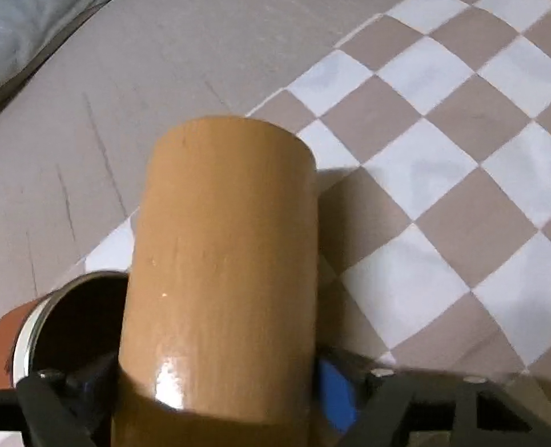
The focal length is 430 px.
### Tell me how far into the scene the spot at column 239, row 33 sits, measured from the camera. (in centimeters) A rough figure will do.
40 centimeters.

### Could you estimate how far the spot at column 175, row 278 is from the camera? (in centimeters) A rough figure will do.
11 centimeters.

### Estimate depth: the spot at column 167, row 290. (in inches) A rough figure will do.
4 inches.

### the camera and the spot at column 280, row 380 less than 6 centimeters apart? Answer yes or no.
No.

